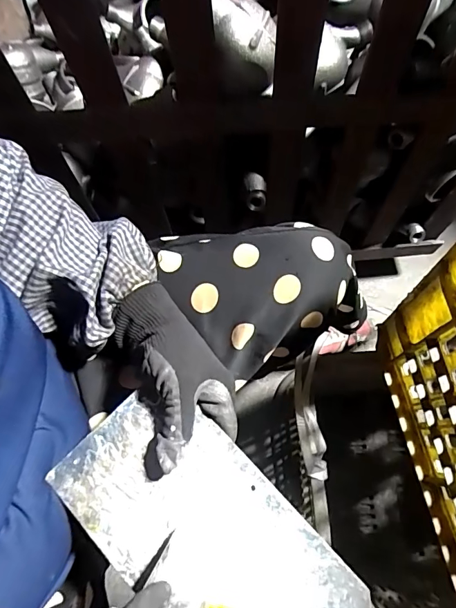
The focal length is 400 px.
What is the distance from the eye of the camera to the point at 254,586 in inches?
11.70

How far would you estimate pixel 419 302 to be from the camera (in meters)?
0.385

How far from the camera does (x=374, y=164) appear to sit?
49.4 cm

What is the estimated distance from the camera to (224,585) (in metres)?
0.299

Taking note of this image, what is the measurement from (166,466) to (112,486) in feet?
0.168

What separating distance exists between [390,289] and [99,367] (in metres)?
0.644

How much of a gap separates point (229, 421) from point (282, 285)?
12.4 cm

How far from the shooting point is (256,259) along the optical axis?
368mm

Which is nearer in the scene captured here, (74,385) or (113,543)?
(113,543)

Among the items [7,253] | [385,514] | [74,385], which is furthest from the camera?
[385,514]

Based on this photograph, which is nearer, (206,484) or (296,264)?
(206,484)

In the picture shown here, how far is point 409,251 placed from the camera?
71.3 centimetres

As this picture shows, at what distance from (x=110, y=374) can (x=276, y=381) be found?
0.439 m

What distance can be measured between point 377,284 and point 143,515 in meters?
0.668

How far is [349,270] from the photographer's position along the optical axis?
40.8cm

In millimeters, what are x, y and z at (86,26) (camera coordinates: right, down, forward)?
(-109, -216, 319)

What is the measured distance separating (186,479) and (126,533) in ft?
0.183

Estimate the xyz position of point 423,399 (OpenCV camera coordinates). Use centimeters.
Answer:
(20.5, 9.9, 40.7)

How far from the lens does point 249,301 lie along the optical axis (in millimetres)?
362

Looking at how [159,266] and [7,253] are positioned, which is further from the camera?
[159,266]

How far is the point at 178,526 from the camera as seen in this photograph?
310 millimetres

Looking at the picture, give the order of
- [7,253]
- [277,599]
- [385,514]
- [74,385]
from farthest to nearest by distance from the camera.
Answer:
[385,514]
[74,385]
[7,253]
[277,599]

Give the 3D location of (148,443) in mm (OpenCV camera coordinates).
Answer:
(-61, 109, 329)
